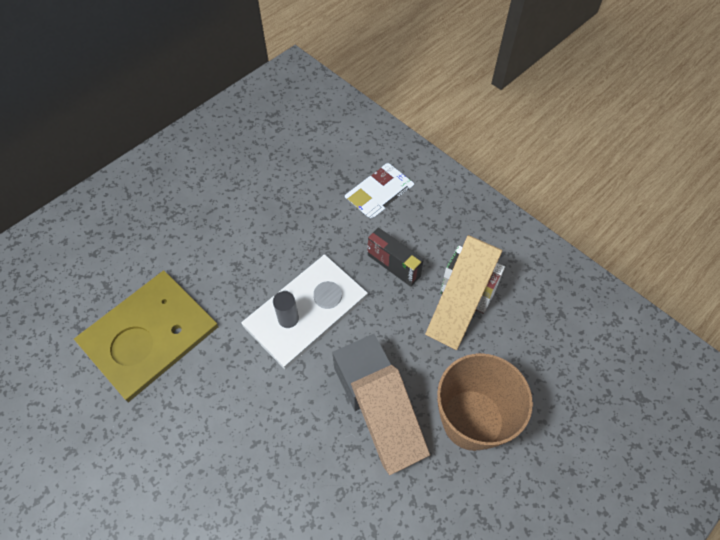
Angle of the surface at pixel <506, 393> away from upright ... 10°
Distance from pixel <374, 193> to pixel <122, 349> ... 38 centimeters
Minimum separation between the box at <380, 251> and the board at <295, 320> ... 4 centimeters
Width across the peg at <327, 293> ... 4 centimeters
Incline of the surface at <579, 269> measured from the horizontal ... 0°
